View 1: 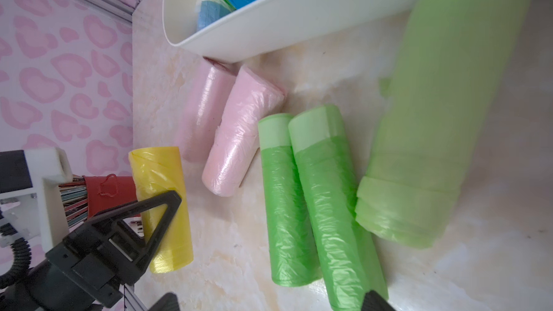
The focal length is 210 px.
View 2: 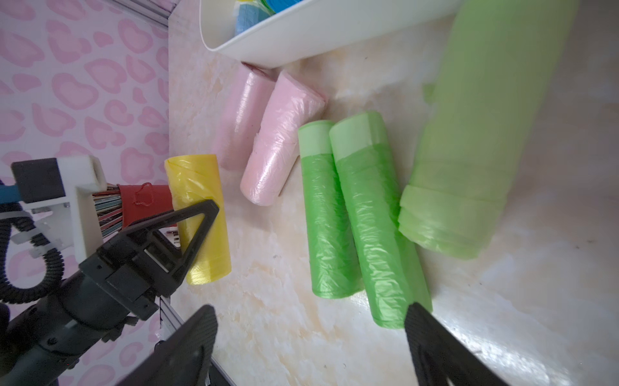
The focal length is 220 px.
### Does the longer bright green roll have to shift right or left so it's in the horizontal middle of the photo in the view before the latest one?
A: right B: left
B

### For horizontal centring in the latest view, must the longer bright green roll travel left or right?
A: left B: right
A

